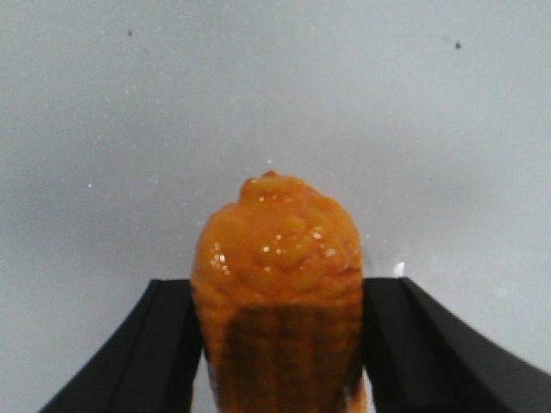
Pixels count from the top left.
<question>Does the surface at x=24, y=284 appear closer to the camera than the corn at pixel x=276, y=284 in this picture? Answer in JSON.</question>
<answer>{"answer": false}</answer>
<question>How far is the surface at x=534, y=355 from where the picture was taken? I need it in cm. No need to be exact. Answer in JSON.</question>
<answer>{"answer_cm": 15}</answer>
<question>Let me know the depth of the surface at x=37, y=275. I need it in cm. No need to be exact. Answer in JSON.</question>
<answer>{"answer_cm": 15}</answer>
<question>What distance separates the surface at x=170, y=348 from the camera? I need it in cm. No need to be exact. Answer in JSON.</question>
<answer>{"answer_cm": 9}</answer>
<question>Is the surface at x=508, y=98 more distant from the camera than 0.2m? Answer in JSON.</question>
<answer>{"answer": false}</answer>
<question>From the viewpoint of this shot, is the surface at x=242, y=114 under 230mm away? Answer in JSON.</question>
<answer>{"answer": true}</answer>
